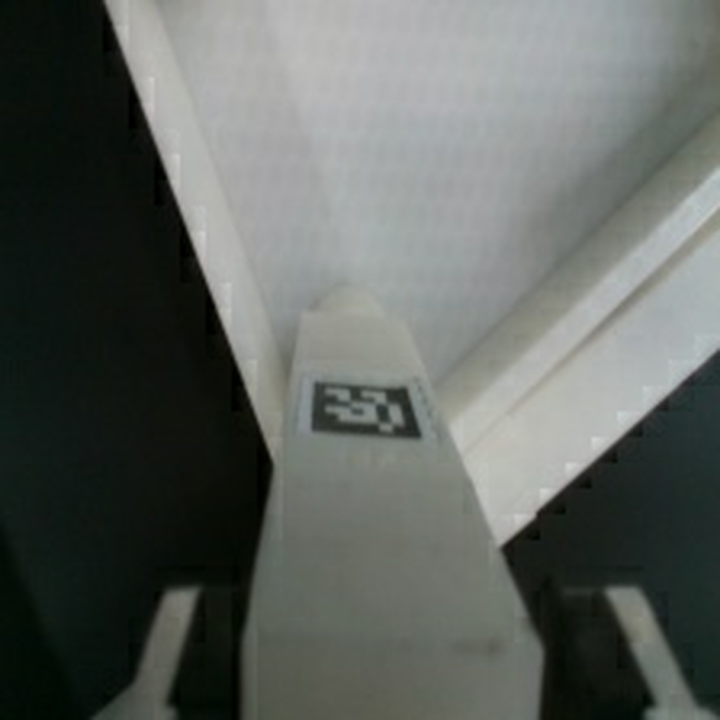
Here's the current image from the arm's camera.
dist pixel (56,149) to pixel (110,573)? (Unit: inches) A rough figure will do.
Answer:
3 inches
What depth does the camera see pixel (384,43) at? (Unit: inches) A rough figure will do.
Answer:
7 inches
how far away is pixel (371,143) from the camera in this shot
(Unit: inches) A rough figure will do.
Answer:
7 inches
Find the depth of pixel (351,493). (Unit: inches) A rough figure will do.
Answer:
3 inches
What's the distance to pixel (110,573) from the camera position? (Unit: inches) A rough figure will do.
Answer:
7 inches
